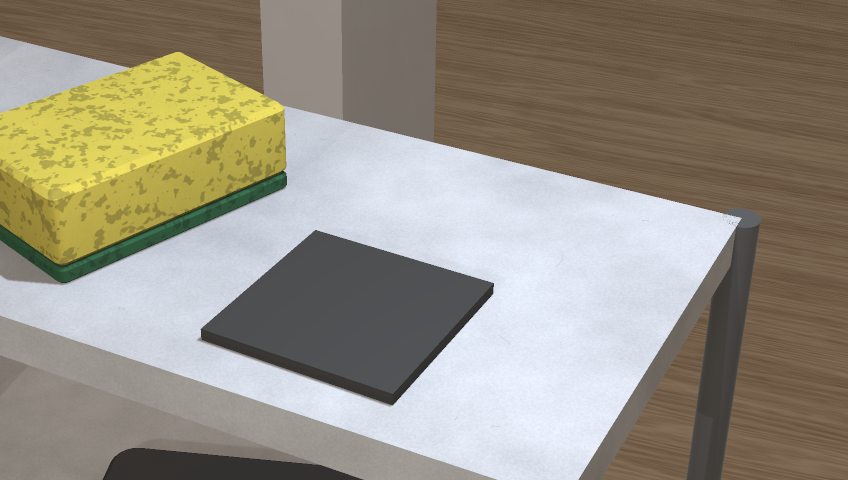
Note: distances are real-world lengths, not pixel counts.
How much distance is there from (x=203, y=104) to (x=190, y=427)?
0.586ft

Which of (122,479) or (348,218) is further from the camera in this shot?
(122,479)

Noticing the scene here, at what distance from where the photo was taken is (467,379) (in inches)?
17.76

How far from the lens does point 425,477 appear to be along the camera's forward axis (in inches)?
16.73

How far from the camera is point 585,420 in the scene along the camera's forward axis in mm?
436

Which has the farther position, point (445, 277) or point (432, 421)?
point (445, 277)

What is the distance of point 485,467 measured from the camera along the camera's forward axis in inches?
16.43

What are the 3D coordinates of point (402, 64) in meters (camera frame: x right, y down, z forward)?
(-0.030, -0.249, 2.169)

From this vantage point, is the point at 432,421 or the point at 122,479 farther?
the point at 122,479

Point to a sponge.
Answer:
(133, 162)

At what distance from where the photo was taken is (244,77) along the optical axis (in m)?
3.064

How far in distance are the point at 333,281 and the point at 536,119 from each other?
2.464 m

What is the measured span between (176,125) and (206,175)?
0.019 m

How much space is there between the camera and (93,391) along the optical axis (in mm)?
672

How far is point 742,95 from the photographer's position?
3.031m

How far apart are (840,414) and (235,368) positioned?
1.838 meters

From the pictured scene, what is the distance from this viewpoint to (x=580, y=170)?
9.050 ft

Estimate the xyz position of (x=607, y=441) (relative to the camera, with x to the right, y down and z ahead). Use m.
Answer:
(0.052, 0.057, 0.434)
